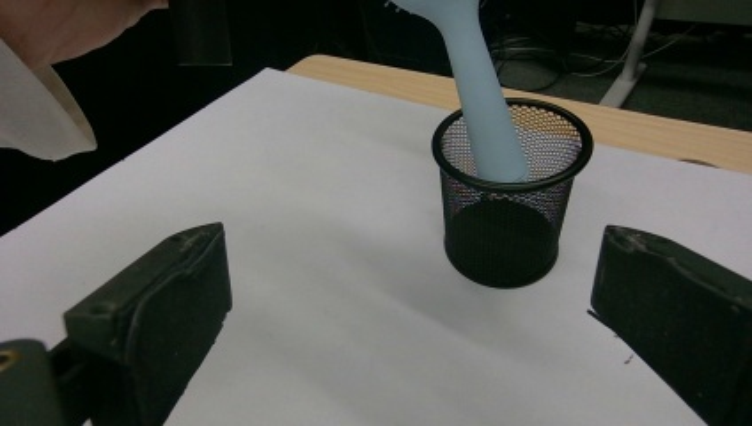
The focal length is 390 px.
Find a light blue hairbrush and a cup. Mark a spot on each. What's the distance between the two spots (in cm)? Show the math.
Light blue hairbrush: pixel (502, 146), depth ≈ 21.0 cm
Cup: pixel (502, 217), depth ≈ 22.1 cm
Difference across the image ≈ 3.9 cm
Depth difference = 22.1 − 21.0 = 1.1 cm
Total distance = √(difference across the image² + depth difference²) = √(3.9² + 1.1²) = 4.1 cm
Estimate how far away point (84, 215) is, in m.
0.407
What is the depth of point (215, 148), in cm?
45.7
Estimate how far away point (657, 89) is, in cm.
145.6
